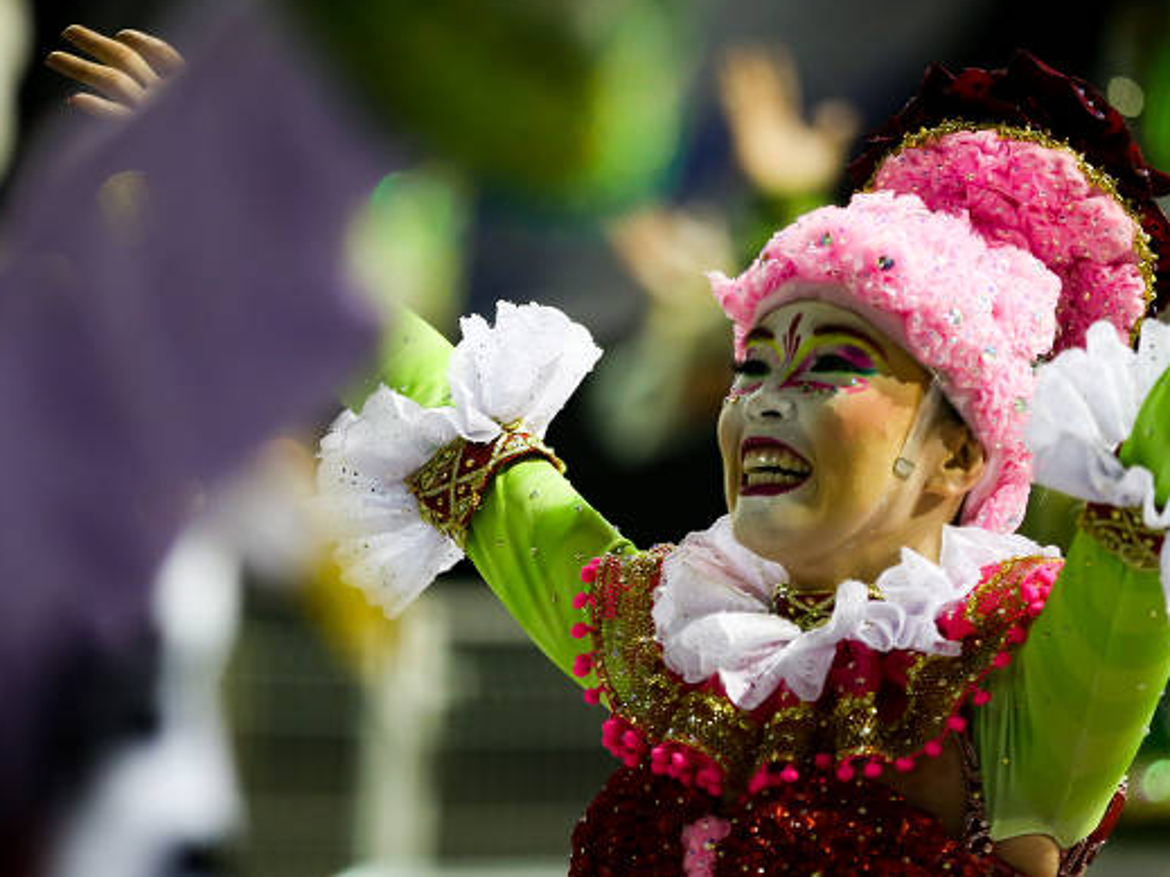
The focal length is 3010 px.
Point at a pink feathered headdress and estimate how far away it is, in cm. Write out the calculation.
Position in the image: (981, 251)
Edges: (738, 350), (1130, 143)
Size in the image = sqrt((1130 - 738)^2 + (350 - 143)^2) = 443 px
Real size: about 31.2 cm
Depth = focal length * real size / size in the image = 3010 * 31.2 / 443 = 212.0 cm
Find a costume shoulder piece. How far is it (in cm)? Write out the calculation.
Position in the image: (799, 657)
Edges: (587, 675), (1024, 634)
Size in the image = sqrt((1024 - 587)^2 + (675 - 634)^2) = 439 px
Real size: about 29.8 cm
Depth = focal length * real size / size in the image = 3010 * 29.8 / 439 = 204.3 cm
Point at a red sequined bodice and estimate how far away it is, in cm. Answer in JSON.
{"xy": [792, 866], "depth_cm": 198.7}
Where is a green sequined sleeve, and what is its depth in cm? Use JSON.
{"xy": [1121, 603], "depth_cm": 189.2}
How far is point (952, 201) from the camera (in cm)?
214.1
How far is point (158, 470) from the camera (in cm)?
131.6
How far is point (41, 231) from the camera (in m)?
1.317
